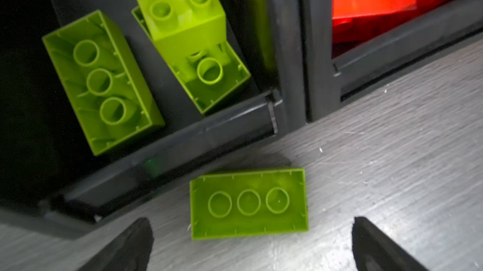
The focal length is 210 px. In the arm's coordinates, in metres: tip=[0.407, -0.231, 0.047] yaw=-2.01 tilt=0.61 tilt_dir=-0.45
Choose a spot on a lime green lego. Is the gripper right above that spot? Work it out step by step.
Lime green lego: at (255, 202)
Spot straight below the gripper: (246, 216)
Gap right in the image ~ 0.006 m
Gap up in the image ~ 0.007 m
Image right, in the arm's axes = (cos(yaw), sin(yaw)) = (cos(-2.01), sin(-2.01)) = (-0.425, -0.905)
Image up, in the arm's axes = (-sin(yaw), cos(yaw)) = (0.905, -0.425)
Move = gap right * image right + gap up * image up = 0.006 * (-0.425, -0.905) + 0.007 * (0.905, -0.425) = (0.004, -0.008) m
New position = tip + move = (0.407, -0.231) + (0.004, -0.008) = (0.411, -0.239) m
Length of the move = sqrt(0.004**2 + (-0.008)**2) = 0.009 m
Lined up (within 0.02 m)? 0.009 < 0.02, so yes
